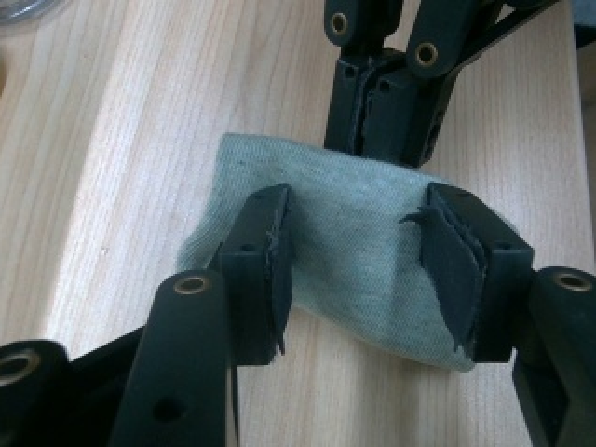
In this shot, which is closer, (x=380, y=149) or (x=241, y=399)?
(x=380, y=149)

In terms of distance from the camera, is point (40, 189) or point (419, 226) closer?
point (419, 226)

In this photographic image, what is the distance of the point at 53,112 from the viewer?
0.163m

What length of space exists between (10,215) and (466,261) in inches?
6.18

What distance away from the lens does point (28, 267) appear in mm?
145

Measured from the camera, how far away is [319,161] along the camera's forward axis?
0.086 metres

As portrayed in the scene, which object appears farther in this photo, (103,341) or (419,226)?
(103,341)

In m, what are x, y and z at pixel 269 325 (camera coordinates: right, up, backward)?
(-0.005, -0.018, -0.073)

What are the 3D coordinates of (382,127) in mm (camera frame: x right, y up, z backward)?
(19, 22, -91)

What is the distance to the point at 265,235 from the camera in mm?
73

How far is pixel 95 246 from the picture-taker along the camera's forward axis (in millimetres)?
144

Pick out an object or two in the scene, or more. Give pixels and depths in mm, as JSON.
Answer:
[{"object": "grey-green sock", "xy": [354, 243], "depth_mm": 89}]

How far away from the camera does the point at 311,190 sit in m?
0.088

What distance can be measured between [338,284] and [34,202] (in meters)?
0.122

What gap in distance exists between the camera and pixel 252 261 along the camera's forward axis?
6.9cm

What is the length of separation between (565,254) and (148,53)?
0.557 feet

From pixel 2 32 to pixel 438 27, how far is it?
18.7 cm

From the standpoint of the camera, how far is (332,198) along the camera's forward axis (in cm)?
8.7
